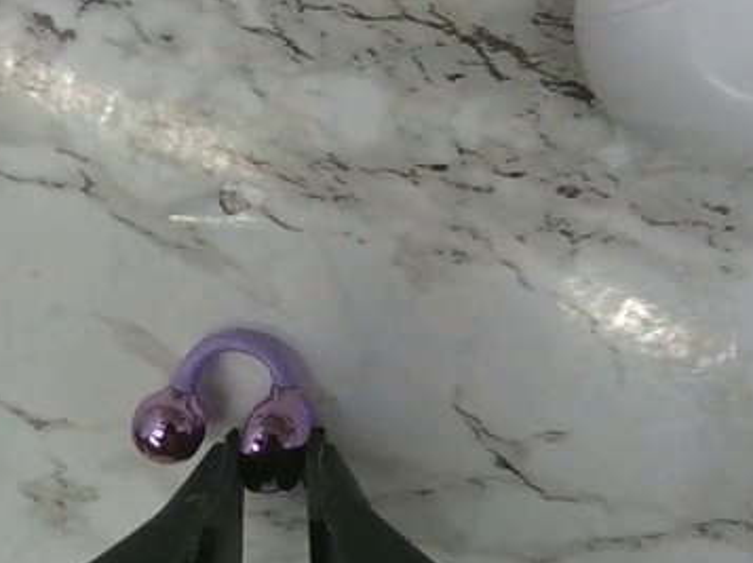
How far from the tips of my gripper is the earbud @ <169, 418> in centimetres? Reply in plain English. I estimate 2.1 cm.
